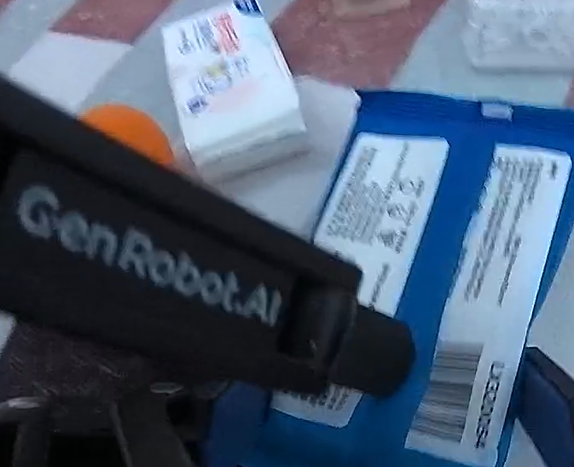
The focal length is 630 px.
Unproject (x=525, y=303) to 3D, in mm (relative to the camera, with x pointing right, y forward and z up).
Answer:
(54, 137, -16)

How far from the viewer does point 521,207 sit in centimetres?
15.8

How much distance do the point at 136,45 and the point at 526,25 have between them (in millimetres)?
179

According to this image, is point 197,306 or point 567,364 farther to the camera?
point 567,364

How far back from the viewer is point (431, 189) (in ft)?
0.567

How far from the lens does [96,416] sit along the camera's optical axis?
0.284 ft

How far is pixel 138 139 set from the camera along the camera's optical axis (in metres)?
0.205

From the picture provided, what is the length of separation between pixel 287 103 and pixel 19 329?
12.3 cm

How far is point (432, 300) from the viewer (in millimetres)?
151

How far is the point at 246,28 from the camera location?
0.783 feet

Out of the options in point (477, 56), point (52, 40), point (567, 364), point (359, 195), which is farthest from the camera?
point (52, 40)

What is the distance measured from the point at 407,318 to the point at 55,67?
232 mm

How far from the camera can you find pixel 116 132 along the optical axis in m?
0.206

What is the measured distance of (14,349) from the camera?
0.207 metres

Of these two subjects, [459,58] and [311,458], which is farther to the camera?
[459,58]

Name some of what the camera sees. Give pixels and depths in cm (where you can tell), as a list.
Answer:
- orange sponge (132, 133)
- blue wipes pack (446, 260): 15.8 cm
- white carton (234, 94): 21.9 cm

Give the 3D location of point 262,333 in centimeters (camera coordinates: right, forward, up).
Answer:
(-0.3, 7.3, -1.2)
